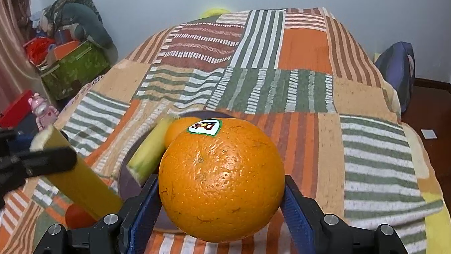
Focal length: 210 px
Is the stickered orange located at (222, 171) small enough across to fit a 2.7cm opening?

no

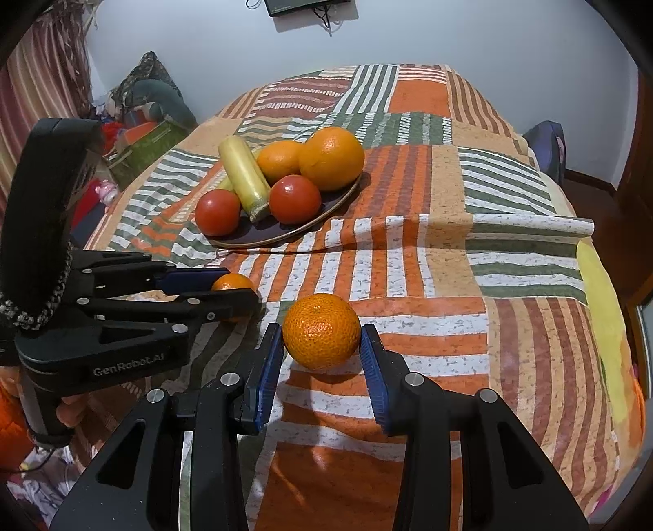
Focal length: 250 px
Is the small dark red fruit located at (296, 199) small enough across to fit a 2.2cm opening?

no

